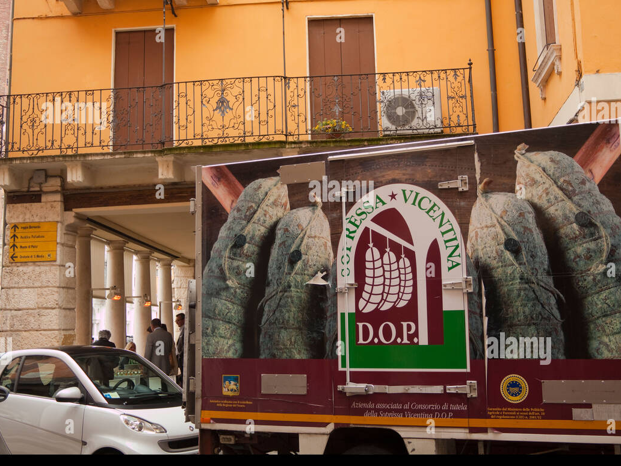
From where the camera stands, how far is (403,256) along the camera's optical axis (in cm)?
537

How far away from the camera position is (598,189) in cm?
487

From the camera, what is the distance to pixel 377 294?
5.40 m

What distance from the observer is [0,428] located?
744 cm

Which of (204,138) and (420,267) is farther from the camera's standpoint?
(204,138)

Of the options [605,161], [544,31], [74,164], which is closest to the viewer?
[605,161]

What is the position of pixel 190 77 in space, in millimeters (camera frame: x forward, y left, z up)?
(14078, 2488, 3218)

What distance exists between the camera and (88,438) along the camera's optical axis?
22.7 ft

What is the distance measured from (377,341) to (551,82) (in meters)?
7.20

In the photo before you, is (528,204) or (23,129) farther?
(23,129)

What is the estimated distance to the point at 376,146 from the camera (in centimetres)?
552

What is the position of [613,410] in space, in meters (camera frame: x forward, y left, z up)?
(4.63, -2.11, -1.24)

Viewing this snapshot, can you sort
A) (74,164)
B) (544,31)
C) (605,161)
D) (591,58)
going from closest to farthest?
(605,161) → (591,58) → (544,31) → (74,164)

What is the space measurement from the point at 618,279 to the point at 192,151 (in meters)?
9.61

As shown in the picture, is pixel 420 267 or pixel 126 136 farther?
pixel 126 136

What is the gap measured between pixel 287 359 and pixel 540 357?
6.63ft

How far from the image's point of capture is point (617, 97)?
342 inches

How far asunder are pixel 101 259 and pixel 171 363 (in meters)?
7.94

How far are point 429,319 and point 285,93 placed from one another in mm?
9055

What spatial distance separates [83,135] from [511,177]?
35.7 ft

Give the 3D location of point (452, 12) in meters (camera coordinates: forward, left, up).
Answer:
(13.53, -2.89, 4.49)

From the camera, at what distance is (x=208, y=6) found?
560 inches

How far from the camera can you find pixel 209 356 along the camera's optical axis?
602 centimetres
